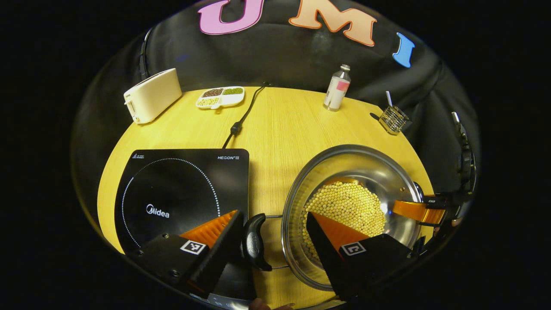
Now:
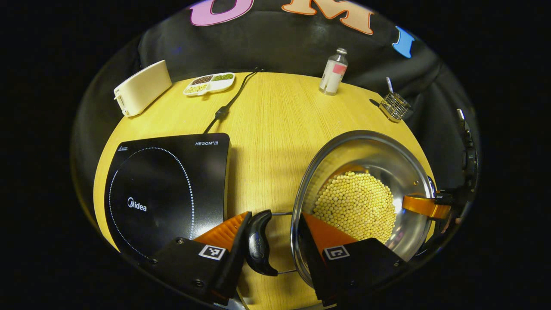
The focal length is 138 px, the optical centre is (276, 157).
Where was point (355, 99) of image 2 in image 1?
[356, 114]
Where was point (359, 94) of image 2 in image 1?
[360, 109]
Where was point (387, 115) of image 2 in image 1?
[386, 128]
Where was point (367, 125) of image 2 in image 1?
[367, 139]
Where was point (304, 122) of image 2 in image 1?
[310, 138]
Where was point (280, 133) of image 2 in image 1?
[290, 149]
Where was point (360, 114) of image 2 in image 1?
[361, 129]
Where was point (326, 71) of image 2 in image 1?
[330, 88]
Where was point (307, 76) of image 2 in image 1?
[312, 91]
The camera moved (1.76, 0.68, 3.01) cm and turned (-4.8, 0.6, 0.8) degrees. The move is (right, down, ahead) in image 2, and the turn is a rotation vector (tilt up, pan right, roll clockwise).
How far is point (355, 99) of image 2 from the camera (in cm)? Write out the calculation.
Same point in image 1: (356, 114)
Lens distortion: too large to triangulate
Depth by eye ≈ 37.7 cm
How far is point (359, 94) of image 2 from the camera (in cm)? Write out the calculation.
Same point in image 1: (360, 109)
Lens distortion: too large to triangulate
Depth by eye ≈ 41.2 cm
